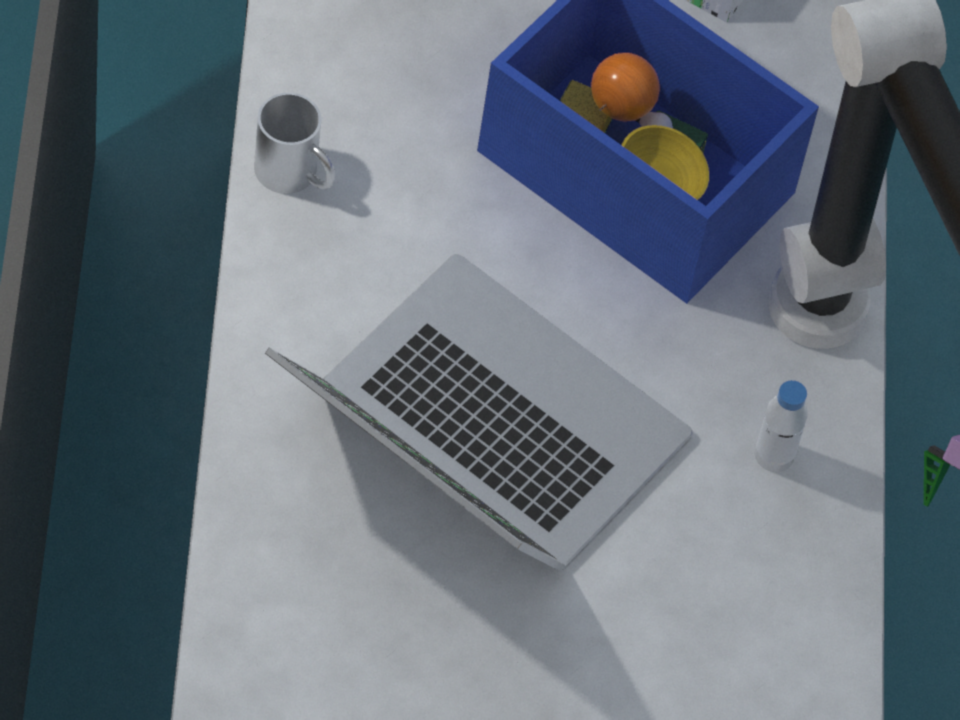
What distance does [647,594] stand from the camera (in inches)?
171.24

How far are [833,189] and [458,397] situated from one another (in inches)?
18.28

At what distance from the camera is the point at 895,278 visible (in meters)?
5.43

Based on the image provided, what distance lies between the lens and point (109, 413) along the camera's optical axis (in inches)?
205.42

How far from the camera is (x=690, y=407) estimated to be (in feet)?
14.68

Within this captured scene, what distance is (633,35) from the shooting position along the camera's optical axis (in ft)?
15.15

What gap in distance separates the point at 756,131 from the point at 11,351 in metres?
0.93

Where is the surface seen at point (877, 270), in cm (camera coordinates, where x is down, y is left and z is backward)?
(-9.6, -42.8, -444.4)

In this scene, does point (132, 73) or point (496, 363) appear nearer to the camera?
point (496, 363)

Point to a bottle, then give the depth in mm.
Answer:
(782, 427), 4364 mm

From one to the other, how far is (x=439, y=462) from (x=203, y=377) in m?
0.92

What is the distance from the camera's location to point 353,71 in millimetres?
4668

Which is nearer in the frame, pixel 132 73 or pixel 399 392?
pixel 399 392

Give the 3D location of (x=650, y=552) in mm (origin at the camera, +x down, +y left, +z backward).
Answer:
(204, -181, -4376)

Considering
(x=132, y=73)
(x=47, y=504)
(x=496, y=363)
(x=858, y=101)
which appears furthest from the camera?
(x=132, y=73)

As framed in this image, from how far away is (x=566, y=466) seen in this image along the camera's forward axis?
14.464ft

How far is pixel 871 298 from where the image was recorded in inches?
179.93

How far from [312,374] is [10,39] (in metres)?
1.33
